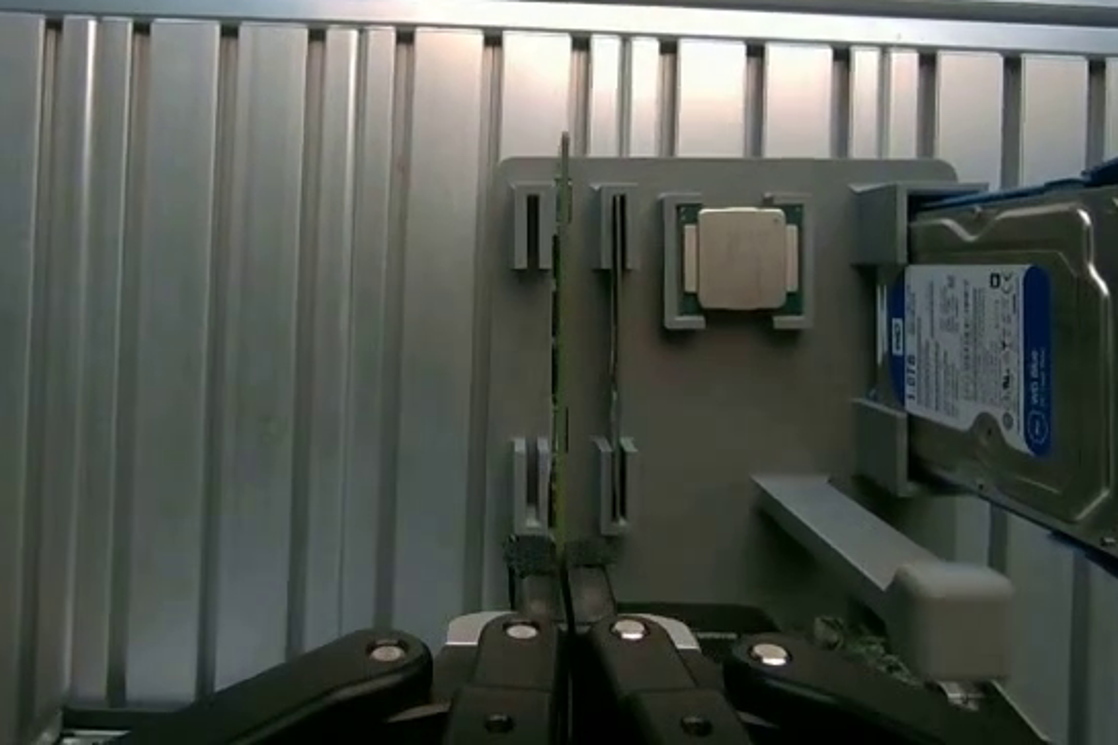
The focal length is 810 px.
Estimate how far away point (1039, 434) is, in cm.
24.6
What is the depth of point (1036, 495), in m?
0.246
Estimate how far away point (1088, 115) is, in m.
0.373
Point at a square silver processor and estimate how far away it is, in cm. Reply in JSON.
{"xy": [739, 241], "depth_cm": 34.4}
